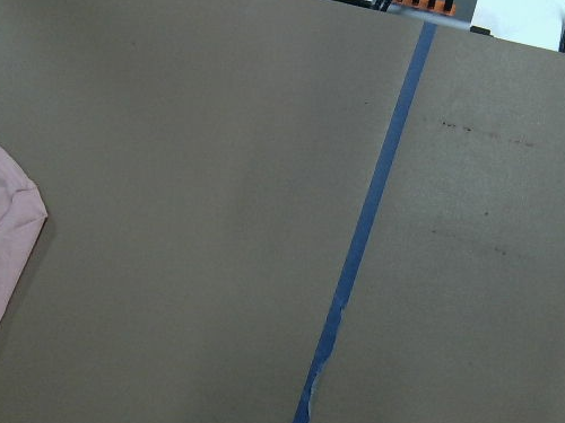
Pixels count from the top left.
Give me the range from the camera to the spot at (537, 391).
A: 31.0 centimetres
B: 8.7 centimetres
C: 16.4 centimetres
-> A
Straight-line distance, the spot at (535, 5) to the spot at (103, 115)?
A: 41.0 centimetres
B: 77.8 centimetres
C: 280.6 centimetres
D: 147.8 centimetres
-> A
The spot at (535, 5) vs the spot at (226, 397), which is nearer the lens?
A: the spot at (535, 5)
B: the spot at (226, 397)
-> B
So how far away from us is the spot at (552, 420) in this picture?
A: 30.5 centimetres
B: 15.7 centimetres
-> A
